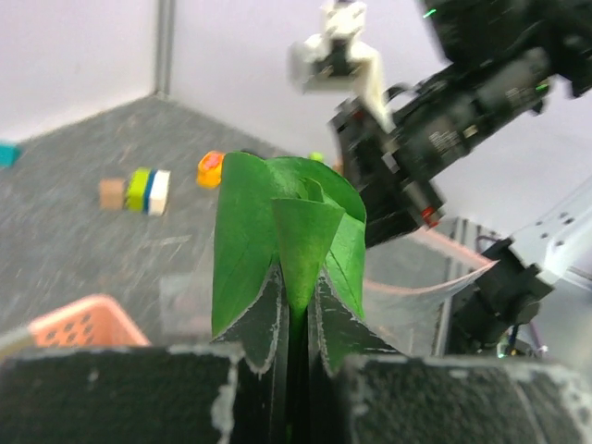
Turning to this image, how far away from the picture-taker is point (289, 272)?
0.363ft

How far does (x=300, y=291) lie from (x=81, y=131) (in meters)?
0.738

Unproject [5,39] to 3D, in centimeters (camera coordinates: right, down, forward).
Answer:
(-41.8, -26.3, 58.2)

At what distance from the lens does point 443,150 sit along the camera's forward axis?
274 millimetres

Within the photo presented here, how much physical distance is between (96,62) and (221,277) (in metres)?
0.755

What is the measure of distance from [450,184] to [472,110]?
1.815ft

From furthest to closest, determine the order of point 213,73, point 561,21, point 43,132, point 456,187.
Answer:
point 213,73 → point 456,187 → point 43,132 → point 561,21

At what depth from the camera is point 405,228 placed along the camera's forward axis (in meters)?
0.318

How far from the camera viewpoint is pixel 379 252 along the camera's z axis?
0.662 m

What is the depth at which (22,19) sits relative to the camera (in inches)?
23.35

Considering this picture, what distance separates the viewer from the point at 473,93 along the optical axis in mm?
262

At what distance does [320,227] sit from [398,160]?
0.185 metres

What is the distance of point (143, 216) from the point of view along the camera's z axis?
23.13 inches

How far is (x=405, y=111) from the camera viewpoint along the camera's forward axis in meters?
0.282

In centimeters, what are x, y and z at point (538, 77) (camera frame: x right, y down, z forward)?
(16.3, -9.7, 26.2)

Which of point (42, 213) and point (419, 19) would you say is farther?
point (419, 19)

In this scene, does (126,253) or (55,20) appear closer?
(126,253)
